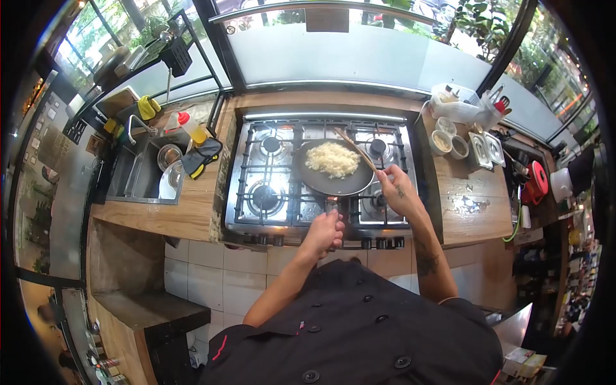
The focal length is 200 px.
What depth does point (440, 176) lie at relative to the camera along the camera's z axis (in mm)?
690

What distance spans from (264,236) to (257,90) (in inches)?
26.62

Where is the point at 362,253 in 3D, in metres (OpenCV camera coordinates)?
(0.435, 0.453, 1.440)

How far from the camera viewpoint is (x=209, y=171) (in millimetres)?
753

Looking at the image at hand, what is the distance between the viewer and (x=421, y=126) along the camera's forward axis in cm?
79.7

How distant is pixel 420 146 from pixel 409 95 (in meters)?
0.254

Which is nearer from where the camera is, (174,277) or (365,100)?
(365,100)

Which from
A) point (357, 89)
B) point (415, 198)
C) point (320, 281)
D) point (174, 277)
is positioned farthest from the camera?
point (174, 277)

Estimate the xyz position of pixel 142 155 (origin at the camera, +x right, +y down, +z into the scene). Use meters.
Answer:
(-0.932, -0.224, 0.822)

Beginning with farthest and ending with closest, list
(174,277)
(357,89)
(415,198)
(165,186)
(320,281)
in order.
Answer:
(174,277)
(165,186)
(357,89)
(320,281)
(415,198)

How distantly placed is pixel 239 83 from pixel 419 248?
947 mm

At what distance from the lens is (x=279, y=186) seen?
801 millimetres

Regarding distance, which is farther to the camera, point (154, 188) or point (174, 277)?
point (174, 277)

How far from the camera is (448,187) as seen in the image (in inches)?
26.38

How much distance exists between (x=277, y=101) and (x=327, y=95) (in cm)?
23.6

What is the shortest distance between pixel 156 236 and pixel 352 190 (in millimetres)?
1935

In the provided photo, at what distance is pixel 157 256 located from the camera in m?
1.616

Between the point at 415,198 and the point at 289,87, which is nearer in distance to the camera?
the point at 415,198

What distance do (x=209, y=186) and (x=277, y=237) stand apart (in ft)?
1.152

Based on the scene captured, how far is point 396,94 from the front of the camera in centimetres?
77.2

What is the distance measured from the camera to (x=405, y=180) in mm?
405

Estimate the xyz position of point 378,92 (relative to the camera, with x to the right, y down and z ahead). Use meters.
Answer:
(0.334, -0.476, 0.781)

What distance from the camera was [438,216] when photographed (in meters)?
0.657
